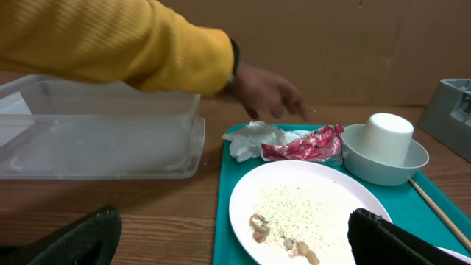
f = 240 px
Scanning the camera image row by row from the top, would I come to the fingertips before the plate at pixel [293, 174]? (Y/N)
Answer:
N
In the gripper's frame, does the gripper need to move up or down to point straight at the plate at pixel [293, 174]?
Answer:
down
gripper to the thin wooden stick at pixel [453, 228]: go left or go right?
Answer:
right
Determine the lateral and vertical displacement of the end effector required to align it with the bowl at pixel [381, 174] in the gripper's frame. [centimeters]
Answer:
20.3 right, 12.4 down
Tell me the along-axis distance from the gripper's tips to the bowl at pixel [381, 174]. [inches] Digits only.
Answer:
7.9
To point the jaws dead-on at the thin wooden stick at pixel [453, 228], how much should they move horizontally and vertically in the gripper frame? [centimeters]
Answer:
26.5 right, 15.8 down
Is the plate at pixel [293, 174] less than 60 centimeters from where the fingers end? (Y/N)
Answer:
Y
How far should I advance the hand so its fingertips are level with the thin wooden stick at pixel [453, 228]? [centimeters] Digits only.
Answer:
13.8
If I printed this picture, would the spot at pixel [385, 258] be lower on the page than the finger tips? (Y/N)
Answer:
Y
